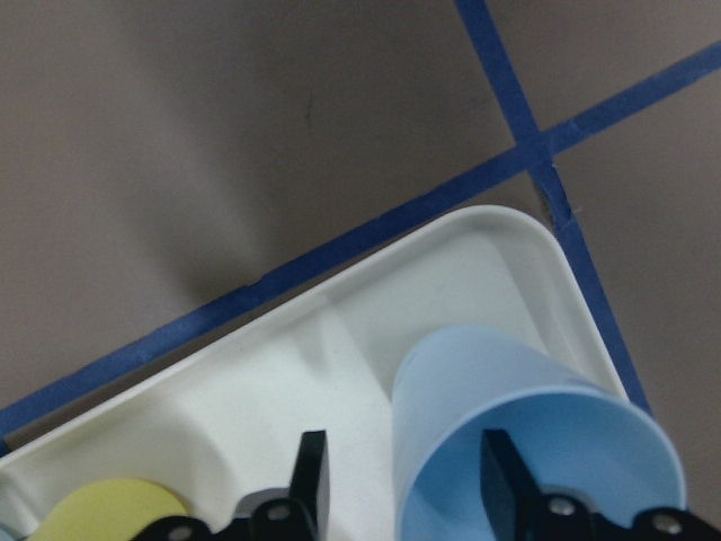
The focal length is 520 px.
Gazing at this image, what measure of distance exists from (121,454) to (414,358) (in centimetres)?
12.3

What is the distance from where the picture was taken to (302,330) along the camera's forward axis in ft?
0.671

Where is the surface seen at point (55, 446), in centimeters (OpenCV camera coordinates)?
(-12.1, 6.8, 20.5)

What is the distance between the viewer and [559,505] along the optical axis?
4.36 inches

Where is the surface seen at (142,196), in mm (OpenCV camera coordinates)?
(-81, -28, 191)

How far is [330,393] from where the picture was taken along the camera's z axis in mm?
212

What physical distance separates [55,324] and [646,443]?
0.203 metres

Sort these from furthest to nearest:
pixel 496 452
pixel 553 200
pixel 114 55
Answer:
pixel 553 200, pixel 114 55, pixel 496 452

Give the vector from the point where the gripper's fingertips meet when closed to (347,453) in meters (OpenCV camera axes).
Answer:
(-0.019, 0.018, 0.058)

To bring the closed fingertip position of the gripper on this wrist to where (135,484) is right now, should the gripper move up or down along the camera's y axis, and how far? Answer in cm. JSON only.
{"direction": "down", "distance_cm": 2.7}

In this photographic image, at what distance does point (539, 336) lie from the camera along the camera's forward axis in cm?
21.4

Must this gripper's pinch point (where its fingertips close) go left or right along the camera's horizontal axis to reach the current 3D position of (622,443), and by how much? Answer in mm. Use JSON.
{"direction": "right", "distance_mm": 62}

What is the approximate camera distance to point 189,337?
0.204 m

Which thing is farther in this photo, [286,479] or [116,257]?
[286,479]

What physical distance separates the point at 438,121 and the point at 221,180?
0.275ft

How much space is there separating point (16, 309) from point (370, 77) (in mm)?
158

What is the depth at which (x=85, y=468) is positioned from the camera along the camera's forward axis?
0.208m

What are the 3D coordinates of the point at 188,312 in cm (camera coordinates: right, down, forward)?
(-6.8, 1.5, 20.2)

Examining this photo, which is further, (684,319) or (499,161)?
(684,319)

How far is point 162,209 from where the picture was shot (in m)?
0.193

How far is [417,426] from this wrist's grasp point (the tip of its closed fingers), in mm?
18

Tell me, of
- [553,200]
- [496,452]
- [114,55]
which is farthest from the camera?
[553,200]

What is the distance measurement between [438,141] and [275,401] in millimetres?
120

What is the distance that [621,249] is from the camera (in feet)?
0.699

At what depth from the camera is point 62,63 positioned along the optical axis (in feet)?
0.589

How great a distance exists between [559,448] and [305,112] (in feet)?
0.479

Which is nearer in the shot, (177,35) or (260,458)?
(177,35)
